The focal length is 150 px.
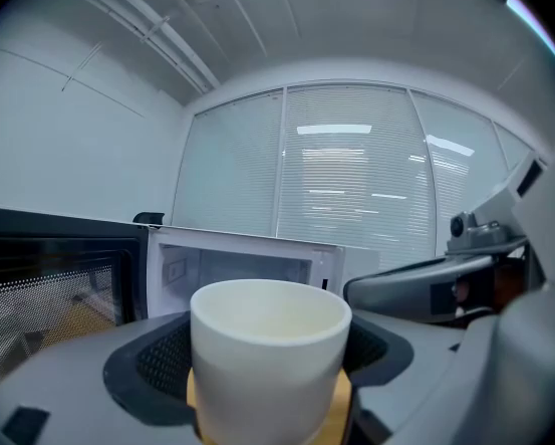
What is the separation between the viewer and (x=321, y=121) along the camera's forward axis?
109.9 cm

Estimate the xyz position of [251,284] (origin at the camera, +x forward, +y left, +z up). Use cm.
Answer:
(10.6, 1.9, -4.6)

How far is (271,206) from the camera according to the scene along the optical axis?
1.121 meters

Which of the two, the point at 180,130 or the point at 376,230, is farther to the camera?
the point at 180,130

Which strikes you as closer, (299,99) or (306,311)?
(306,311)

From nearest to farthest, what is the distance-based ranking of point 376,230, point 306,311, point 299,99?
1. point 306,311
2. point 376,230
3. point 299,99

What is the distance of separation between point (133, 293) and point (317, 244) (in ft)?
1.103

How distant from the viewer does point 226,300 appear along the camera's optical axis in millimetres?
95

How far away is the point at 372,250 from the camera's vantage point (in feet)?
0.837

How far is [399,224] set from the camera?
85.0cm

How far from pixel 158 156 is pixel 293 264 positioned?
1992 millimetres

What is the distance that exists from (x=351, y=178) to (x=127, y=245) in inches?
45.26

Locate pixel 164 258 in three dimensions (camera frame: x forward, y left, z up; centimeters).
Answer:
(25.0, 22.6, -6.9)

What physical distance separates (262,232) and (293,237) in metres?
0.239

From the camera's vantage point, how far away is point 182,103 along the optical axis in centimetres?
168.5

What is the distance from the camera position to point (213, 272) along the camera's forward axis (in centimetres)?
49.2

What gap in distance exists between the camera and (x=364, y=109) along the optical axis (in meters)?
1.010

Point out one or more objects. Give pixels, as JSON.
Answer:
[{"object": "cup", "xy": [268, 363]}]
